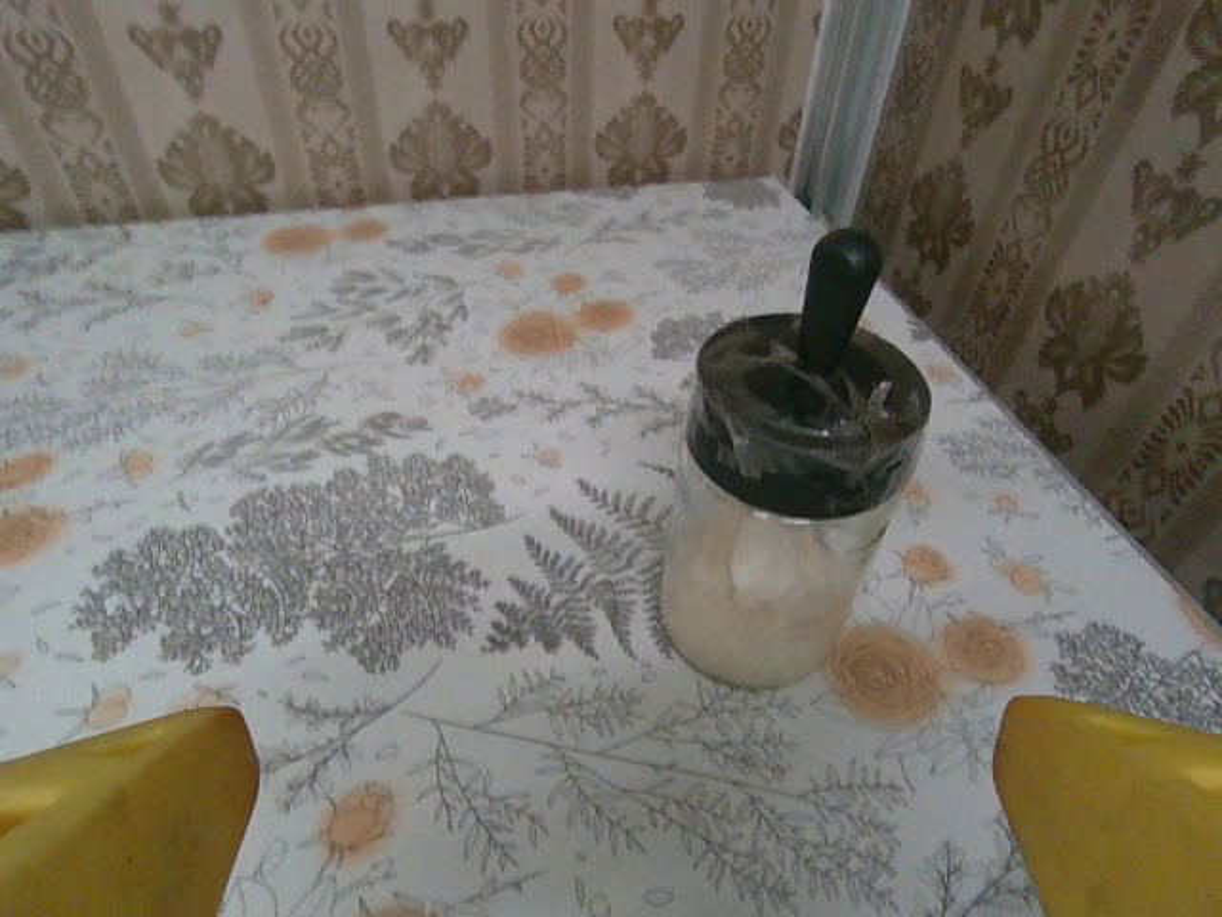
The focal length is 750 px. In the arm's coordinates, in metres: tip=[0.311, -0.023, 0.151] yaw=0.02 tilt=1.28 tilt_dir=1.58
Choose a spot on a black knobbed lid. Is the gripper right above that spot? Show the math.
Black knobbed lid: at (793, 507)
Spot straight below the gripper: below the picture
Error right in the picture ~ 0.046 m
Error up in the picture ~ 0.087 m
Picture right, in the arm's axes = (cos(yaw), sin(yaw)) = (cos(0.02), sin(0.02)) = (1.000, 0.020)
Picture up, in the arm's axes = (-sin(yaw), cos(yaw)) = (-0.020, 1.000)
Move = error right * picture right + error up * picture up = 0.046 * (1.000, 0.020) + 0.087 * (-0.020, 1.000) = (0.044, 0.088) m
New position = tip + move = (0.311, -0.023) + (0.044, 0.088) = (0.355, 0.065) m
Length of the move = sqrt(0.044**2 + 0.088**2) = 0.098 m
Lined up (within 0.02 m)? 0.098 >= 0.02, so no
